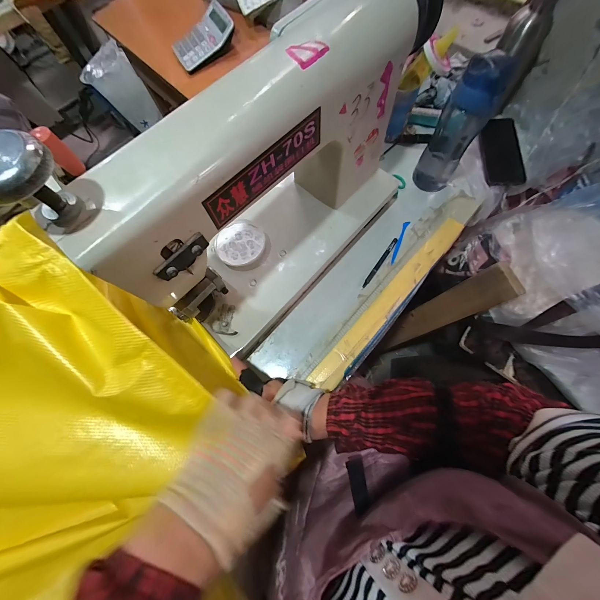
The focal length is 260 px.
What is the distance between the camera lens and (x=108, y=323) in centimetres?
26.3

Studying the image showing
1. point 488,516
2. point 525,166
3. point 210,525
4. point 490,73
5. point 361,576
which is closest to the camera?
point 210,525

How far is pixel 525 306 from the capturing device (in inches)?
22.03

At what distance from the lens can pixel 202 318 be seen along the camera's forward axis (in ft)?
1.391

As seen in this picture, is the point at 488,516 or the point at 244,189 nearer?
the point at 488,516

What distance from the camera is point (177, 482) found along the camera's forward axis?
18.9cm

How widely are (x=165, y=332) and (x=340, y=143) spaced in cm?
37.5

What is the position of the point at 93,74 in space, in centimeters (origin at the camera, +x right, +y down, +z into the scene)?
(-85.9, -93.5, 106.4)

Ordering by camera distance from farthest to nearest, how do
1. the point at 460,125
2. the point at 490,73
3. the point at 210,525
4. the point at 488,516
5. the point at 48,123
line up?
the point at 48,123, the point at 460,125, the point at 490,73, the point at 488,516, the point at 210,525

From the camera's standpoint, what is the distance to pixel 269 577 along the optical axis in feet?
1.276

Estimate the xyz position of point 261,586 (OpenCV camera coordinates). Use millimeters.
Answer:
(-58, 431, 385)

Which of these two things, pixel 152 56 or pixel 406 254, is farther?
pixel 152 56

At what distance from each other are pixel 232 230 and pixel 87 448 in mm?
368

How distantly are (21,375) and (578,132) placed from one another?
1.026m

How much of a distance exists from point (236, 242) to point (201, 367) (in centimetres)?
22.5

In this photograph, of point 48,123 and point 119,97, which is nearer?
point 119,97

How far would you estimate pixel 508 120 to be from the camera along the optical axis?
0.571 metres

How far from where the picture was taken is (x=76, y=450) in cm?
28.0

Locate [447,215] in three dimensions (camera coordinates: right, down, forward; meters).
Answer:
(0.300, -0.171, 0.522)

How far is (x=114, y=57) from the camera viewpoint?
1.079 m

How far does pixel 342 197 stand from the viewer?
18.12 inches

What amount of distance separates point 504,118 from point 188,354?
0.821 m

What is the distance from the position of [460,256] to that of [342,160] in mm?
428
